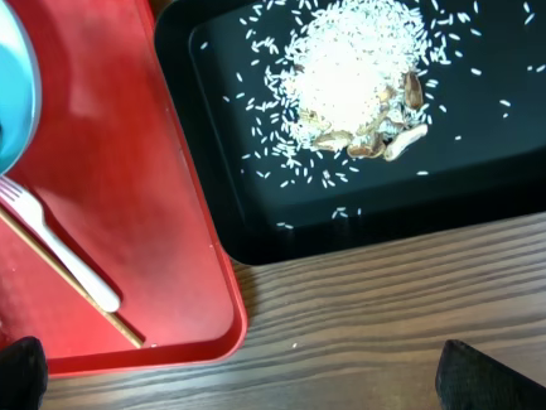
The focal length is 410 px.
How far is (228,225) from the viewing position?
31.5cm

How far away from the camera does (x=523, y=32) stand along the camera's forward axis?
0.262 meters

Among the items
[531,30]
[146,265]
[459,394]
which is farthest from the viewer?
[146,265]

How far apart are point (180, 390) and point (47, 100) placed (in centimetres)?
29.9

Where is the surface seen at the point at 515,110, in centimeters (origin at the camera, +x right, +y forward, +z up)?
(15.6, 27.7, 6.1)

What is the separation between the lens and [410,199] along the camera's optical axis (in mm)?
306

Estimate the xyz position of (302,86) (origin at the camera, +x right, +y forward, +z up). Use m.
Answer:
(0.020, 0.288, 0.082)

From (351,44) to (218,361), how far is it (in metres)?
0.276

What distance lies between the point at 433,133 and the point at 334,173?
7.1 cm

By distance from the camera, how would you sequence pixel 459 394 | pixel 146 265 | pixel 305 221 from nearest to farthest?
pixel 459 394, pixel 305 221, pixel 146 265

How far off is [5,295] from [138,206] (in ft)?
0.639

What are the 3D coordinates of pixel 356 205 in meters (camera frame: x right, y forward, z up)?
(0.062, 0.313, 0.000)

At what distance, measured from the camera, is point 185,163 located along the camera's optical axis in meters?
0.323

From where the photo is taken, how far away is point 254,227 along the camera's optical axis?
0.330m

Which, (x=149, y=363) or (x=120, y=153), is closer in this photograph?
(x=120, y=153)

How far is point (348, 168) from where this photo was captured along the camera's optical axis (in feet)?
0.998

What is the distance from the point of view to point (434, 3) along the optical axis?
0.865 ft

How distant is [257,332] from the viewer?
36.5cm

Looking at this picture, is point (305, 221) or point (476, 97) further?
point (305, 221)

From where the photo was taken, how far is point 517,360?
334 mm

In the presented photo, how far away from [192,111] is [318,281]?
16.9 cm

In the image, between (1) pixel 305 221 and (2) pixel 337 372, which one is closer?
(1) pixel 305 221

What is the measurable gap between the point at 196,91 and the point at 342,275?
0.184m
